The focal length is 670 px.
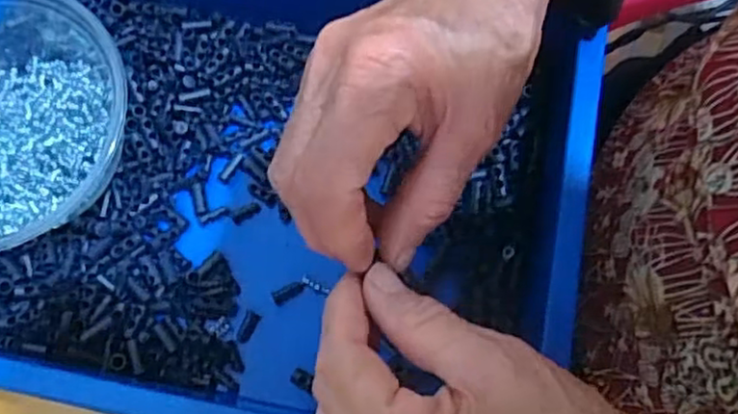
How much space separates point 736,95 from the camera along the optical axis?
289mm

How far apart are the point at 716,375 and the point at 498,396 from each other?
0.549 feet

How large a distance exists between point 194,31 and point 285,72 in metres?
0.059

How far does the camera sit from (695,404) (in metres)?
0.329

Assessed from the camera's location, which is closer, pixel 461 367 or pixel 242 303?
pixel 461 367

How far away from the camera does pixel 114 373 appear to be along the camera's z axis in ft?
1.106

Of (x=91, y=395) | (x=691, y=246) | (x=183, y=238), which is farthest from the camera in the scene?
(x=183, y=238)

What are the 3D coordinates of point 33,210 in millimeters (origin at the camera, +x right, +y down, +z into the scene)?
(-173, 2, 346)

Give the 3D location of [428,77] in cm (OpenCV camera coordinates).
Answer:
(1.9, -4.2, 22.0)

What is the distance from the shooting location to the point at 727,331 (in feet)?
1.017

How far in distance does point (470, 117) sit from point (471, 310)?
0.471 ft

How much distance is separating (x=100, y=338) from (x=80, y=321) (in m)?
0.014

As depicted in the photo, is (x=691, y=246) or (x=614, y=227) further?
(x=614, y=227)

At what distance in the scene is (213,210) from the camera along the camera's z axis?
0.377m

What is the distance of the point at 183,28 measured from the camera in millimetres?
394

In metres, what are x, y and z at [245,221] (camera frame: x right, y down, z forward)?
(-0.069, 0.008, 0.375)

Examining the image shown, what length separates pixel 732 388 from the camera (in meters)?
0.318

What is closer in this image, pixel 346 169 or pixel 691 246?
pixel 346 169

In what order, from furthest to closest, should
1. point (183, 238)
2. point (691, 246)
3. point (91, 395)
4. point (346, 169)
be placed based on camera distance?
point (183, 238) > point (691, 246) > point (91, 395) > point (346, 169)

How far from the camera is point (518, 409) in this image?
211 millimetres

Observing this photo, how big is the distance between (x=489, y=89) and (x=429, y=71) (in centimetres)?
2.7

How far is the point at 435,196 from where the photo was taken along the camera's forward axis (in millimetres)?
246

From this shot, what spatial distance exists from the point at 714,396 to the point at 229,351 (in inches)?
9.48
